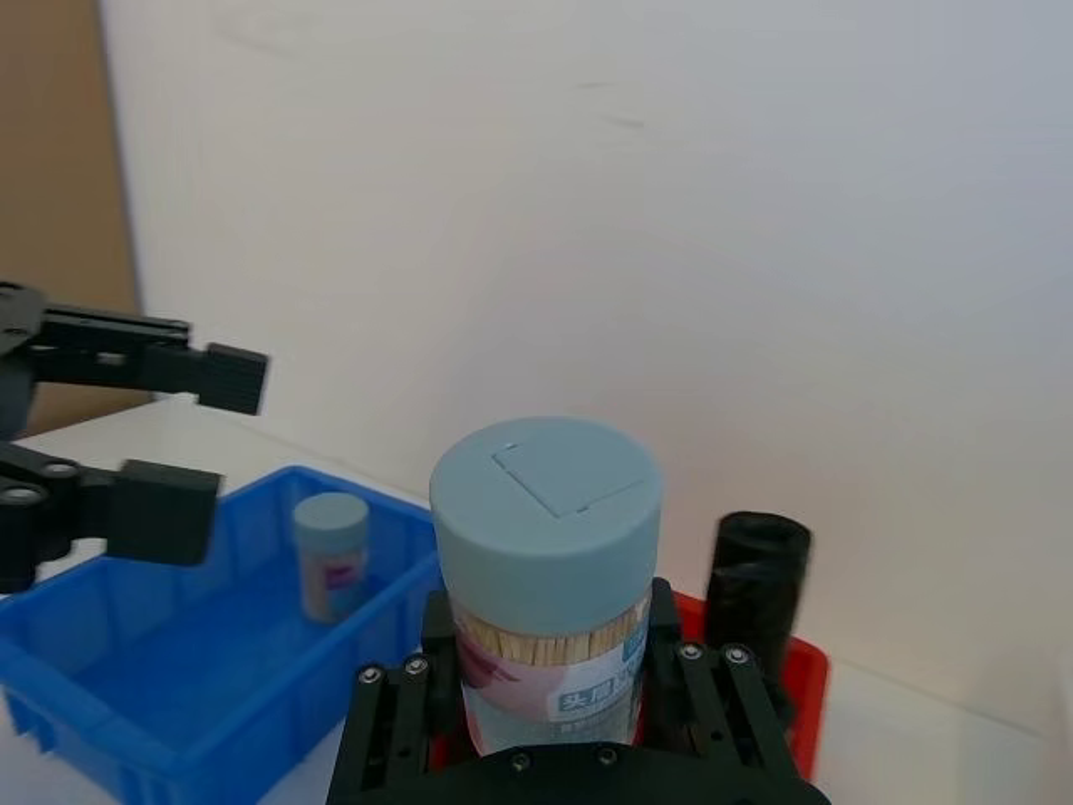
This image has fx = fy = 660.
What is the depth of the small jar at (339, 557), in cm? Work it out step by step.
Actual size ≈ 4.7 cm
Endpoints: (297, 557), (368, 557)
Size in pixels = 368 − 297 = 71 px
Depth = focal length × actual size / size in pixels = 660 × 4.7 / 71 = 43.7 cm
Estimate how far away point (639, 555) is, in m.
0.122
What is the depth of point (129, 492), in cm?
13.6
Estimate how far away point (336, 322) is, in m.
0.641
